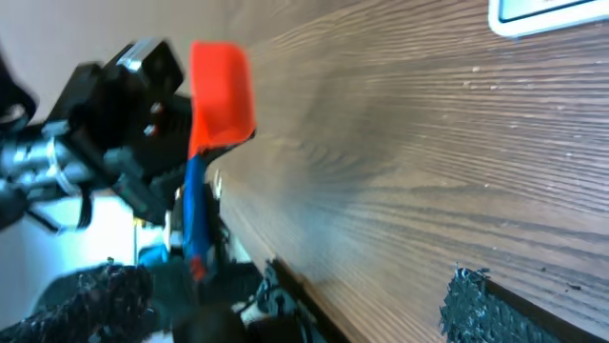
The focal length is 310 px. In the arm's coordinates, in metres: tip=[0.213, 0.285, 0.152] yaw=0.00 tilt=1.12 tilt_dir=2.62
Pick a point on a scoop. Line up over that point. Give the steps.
Scoop: pixel (222, 90)
Where the gripper would land: (551, 238)
Offset right in the image ≈ -0.083 m
Offset up in the image ≈ 0.080 m
Image right, in the arm's axes = (cos(yaw), sin(yaw)) = (cos(0.00), sin(0.00)) = (1.000, 0.000)
Image up, in the arm's axes = (-sin(yaw), cos(yaw)) = (0.000, 1.000)
Move = offset right × image right + offset up × image up = -0.083 × (1.000, 0.000) + 0.080 × (0.000, 1.000) = (-0.083, 0.080) m
Goal = tip + move = (0.213, 0.285) + (-0.083, 0.080) = (0.130, 0.365) m
Length of the move = √((-0.083)² + 0.080²) = 0.115 m
Lined up before moving (within 0.02 m)? 0.115 ≥ 0.02, so no
